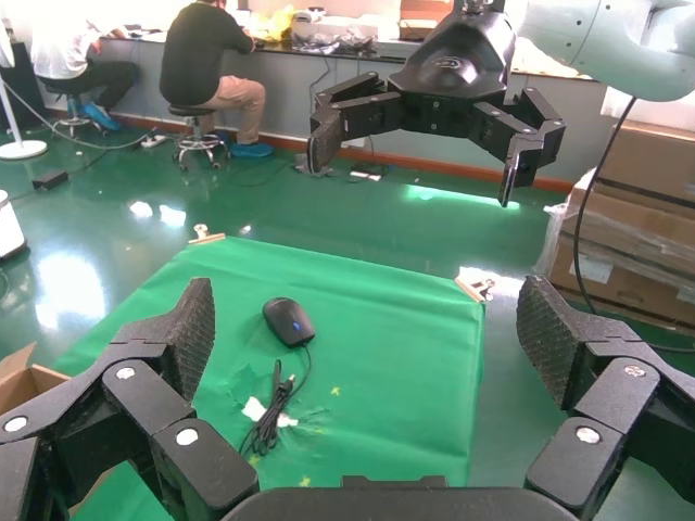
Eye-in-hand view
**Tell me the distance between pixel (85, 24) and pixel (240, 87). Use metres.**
1.28 m

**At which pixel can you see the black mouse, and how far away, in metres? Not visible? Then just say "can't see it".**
(288, 321), 0.72 m

